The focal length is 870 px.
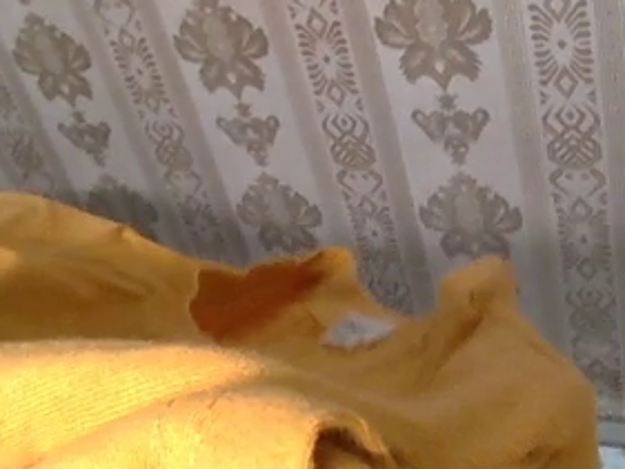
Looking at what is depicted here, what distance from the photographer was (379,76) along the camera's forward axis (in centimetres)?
52.0

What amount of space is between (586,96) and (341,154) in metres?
0.164

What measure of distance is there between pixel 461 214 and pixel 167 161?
0.217 metres

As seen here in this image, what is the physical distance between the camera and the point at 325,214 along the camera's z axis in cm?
60.7

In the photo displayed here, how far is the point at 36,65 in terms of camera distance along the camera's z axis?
622mm

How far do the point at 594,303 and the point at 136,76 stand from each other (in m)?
0.342

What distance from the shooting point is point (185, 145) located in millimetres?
616

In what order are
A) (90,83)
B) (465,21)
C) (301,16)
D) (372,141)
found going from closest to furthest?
(465,21) → (301,16) → (372,141) → (90,83)

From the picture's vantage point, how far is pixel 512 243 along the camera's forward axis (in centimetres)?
56.0

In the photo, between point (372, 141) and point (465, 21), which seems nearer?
point (465, 21)

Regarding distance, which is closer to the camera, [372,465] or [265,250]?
[372,465]

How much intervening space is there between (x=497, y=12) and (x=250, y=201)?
23.8cm

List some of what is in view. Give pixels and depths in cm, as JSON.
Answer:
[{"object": "soft orange-yellow cotton t-shirt", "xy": [38, 418], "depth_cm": 9.4}]

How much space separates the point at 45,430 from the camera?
9.4cm

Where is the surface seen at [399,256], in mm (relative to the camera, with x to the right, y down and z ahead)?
(60, 15, 605)

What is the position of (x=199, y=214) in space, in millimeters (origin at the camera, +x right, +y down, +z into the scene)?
(-85, -15, 656)

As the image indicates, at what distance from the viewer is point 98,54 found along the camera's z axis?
593mm

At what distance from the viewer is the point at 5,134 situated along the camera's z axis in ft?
2.240
